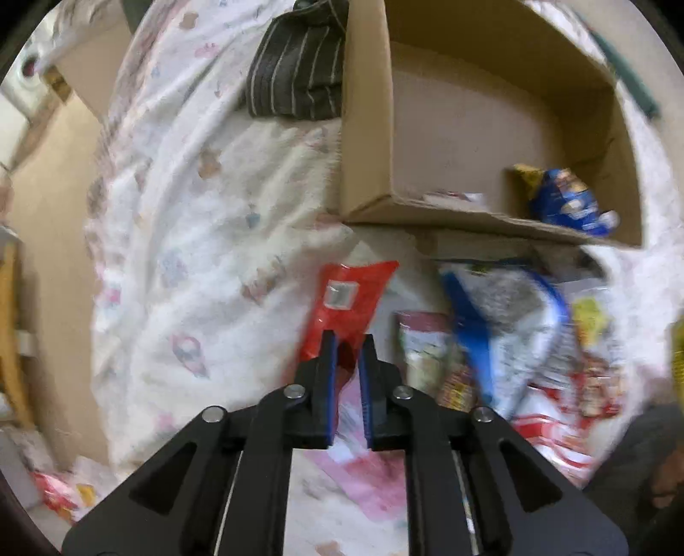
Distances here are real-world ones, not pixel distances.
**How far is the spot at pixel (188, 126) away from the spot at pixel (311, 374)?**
21.9 cm

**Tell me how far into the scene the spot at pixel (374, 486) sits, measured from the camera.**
14.2 cm

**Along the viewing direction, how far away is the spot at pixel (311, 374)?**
8.9 cm

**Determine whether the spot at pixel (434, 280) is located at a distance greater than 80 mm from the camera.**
yes

